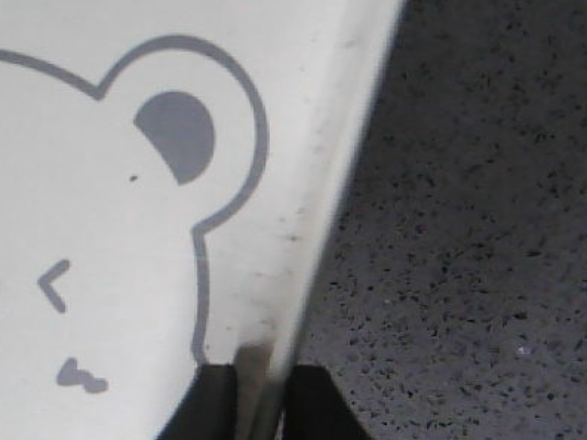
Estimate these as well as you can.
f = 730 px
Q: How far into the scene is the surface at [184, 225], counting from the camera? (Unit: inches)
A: 4.9 inches
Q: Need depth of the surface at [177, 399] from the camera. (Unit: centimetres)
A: 12.5 centimetres
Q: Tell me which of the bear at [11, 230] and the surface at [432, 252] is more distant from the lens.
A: the surface at [432, 252]
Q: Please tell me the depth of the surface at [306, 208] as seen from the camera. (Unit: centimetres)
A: 11.9 centimetres
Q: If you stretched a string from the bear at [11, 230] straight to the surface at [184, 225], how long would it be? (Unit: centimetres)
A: 3.6 centimetres
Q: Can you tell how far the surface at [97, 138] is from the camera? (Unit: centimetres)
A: 13.0 centimetres
